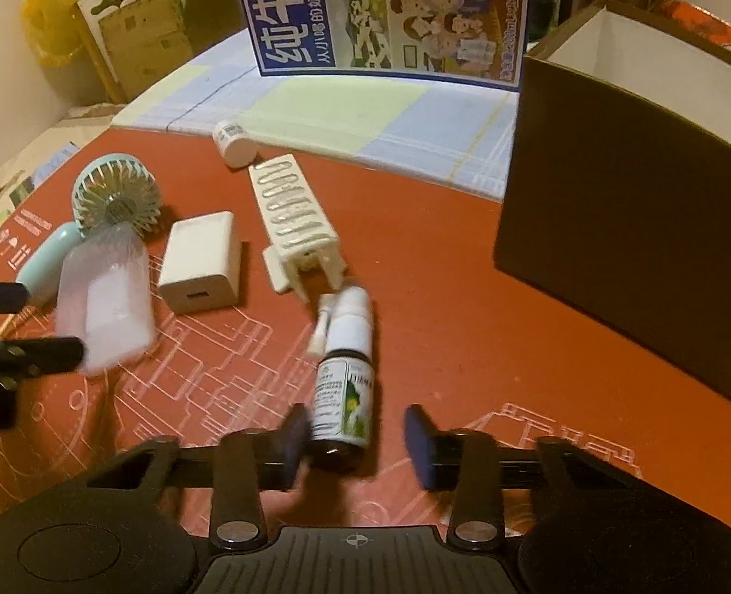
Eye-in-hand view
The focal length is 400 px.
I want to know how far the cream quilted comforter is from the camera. I can't see the cream quilted comforter here.
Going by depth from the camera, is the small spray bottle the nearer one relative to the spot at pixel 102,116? yes
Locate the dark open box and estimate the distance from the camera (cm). 630,212, 13.6 centimetres
